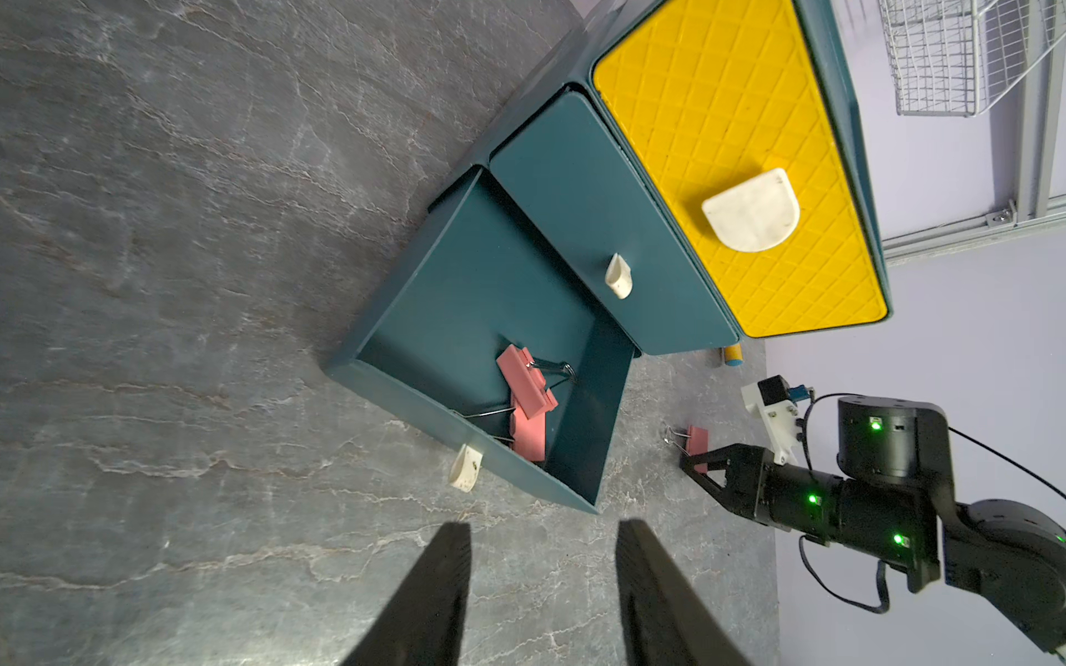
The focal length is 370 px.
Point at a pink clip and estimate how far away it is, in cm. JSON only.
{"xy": [523, 378], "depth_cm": 28.0}
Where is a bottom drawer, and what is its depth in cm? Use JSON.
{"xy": [479, 289], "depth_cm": 28.8}
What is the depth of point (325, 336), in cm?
21.3
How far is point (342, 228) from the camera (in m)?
0.229
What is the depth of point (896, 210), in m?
0.674
